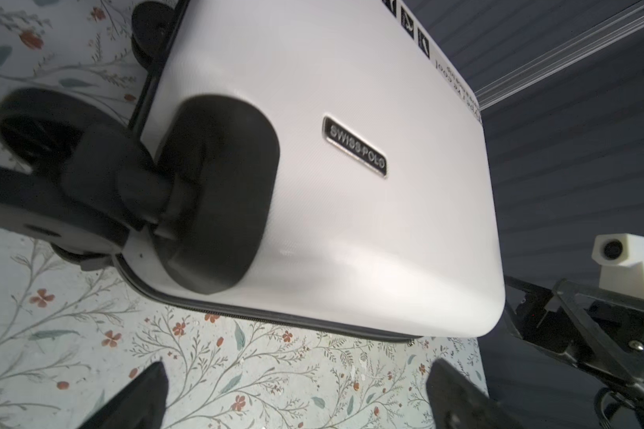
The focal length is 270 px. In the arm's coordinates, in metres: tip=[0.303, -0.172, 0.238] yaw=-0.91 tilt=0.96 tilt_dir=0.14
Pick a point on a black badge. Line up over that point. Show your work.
Black badge: at (392, 6)
Spot straight below the gripper: (165, 340)
Offset right in the image ≈ 0.109 m
Offset up in the image ≈ 0.271 m
Image right, in the arm's axes = (cos(yaw), sin(yaw)) = (cos(-0.91), sin(-0.91)) = (0.614, -0.790)
Image up, in the arm's axes = (-sin(yaw), cos(yaw)) = (0.790, 0.614)
Move = offset right * image right + offset up * image up = 0.109 * (0.614, -0.790) + 0.271 * (0.790, 0.614) = (0.281, 0.080) m
New position = tip + move = (0.303, -0.172) + (0.281, 0.080) = (0.584, -0.092) m
Length of the move = sqrt(0.281^2 + 0.080^2) = 0.292 m
Lined up already (within 0.02 m)? 0.292 >= 0.02, so no
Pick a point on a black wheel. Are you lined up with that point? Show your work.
Black wheel: at (151, 13)
Spot straight below the gripper: (165, 340)
Offset right in the image ≈ -0.069 m
Offset up in the image ≈ 0.311 m
Image right, in the arm's axes = (cos(yaw), sin(yaw)) = (cos(-0.91), sin(-0.91)) = (0.614, -0.790)
Image up, in the arm's axes = (-sin(yaw), cos(yaw)) = (0.790, 0.614)
Move = offset right * image right + offset up * image up = -0.069 * (0.614, -0.790) + 0.311 * (0.790, 0.614) = (0.203, 0.245) m
New position = tip + move = (0.303, -0.172) + (0.203, 0.245) = (0.506, 0.073) m
Length of the move = sqrt(0.203^2 + 0.245^2) = 0.318 m
Lined up (within 0.02 m)? 0.318 >= 0.02, so no
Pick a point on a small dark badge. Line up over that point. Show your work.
Small dark badge: at (337, 134)
Spot straight below the gripper: (165, 340)
Offset right in the image ≈ 0.033 m
Offset up in the image ≈ 0.112 m
Image right, in the arm's axes = (cos(yaw), sin(yaw)) = (cos(-0.91), sin(-0.91)) = (0.614, -0.790)
Image up, in the arm's axes = (-sin(yaw), cos(yaw)) = (0.790, 0.614)
Move = offset right * image right + offset up * image up = 0.033 * (0.614, -0.790) + 0.112 * (0.790, 0.614) = (0.109, 0.043) m
New position = tip + move = (0.303, -0.172) + (0.109, 0.043) = (0.412, -0.129) m
Length of the move = sqrt(0.109^2 + 0.043^2) = 0.117 m
Lined up already (within 0.02 m)? 0.117 >= 0.02, so no
